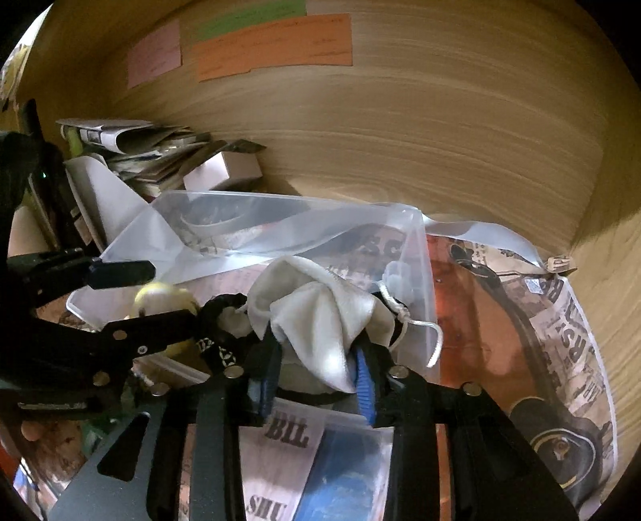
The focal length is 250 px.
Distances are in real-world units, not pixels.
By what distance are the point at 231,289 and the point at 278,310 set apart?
0.435 ft

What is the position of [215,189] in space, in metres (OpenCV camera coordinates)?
(-0.113, -0.086, 0.257)

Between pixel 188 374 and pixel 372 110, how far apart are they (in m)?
0.269

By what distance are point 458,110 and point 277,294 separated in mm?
239

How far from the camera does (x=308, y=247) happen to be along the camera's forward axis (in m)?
0.249

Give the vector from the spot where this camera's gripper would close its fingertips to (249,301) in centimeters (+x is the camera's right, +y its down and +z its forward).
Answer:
(-3.6, -1.7, 0.1)

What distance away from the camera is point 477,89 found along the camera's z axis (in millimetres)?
154

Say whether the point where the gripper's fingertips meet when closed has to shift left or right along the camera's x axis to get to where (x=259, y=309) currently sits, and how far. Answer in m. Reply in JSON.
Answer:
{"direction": "left", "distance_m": 0.030}

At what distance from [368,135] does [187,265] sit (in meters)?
0.243

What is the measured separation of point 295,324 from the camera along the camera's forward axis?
103mm

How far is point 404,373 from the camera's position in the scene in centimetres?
7.7

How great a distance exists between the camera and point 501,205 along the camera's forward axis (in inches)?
8.58

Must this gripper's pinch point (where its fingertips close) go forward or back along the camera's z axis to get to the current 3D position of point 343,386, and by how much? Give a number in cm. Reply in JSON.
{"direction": "back", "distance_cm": 3.9}

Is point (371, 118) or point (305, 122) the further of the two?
point (305, 122)

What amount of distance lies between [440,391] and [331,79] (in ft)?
0.901

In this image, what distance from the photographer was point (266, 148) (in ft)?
0.929

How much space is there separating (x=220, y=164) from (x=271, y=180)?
0.086 m

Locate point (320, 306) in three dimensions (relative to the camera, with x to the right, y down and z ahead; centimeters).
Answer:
(0.3, 1.8, 10.7)

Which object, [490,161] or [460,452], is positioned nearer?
[460,452]

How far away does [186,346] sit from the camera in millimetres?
135

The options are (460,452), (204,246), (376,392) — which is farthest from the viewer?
(204,246)

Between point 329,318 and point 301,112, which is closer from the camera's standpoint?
point 329,318

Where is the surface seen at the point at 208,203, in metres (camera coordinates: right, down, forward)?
(-0.111, -0.064, 0.236)

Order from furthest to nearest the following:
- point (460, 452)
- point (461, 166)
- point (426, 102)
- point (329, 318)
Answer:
1. point (461, 166)
2. point (426, 102)
3. point (329, 318)
4. point (460, 452)

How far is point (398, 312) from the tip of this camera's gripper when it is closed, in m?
0.052

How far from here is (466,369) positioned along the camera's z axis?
160 millimetres

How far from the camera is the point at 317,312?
106 millimetres
